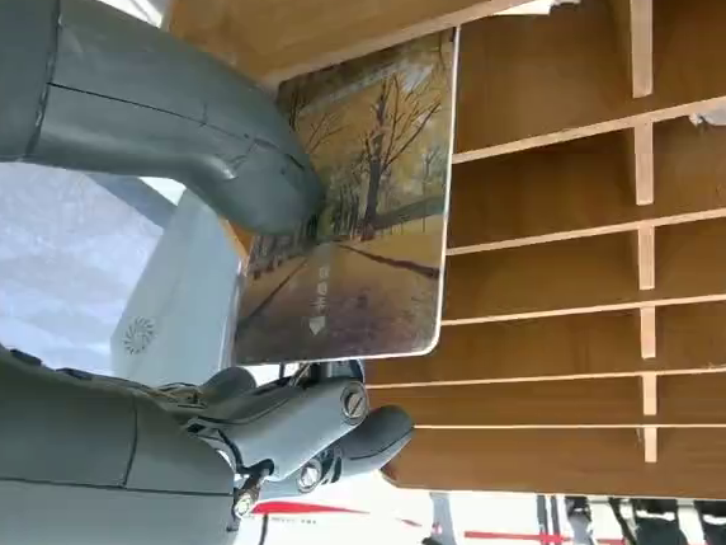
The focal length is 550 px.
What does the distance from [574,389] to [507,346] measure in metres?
0.033

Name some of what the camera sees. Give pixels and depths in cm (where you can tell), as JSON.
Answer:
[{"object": "card", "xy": [359, 212]}, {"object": "wooden divider box", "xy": [649, 290], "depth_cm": 15.3}]

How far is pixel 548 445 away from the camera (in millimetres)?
218

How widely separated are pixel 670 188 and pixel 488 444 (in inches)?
5.02

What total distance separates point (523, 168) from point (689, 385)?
0.095 m

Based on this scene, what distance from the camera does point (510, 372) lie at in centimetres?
18.1

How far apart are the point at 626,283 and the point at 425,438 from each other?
4.41 inches

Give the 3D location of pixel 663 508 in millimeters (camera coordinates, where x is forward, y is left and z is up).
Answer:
(1727, -887, -705)

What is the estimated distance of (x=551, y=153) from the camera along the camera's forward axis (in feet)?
0.502

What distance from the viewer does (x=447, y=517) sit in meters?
3.316

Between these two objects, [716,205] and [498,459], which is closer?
[716,205]

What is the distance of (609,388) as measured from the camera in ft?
0.641

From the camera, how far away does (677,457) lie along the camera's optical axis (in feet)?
0.663

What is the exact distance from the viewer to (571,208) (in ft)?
0.470

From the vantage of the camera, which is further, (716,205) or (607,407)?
(607,407)

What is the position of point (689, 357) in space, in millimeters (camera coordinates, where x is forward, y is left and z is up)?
(165, -92, -24)

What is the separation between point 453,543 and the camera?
3.211 m
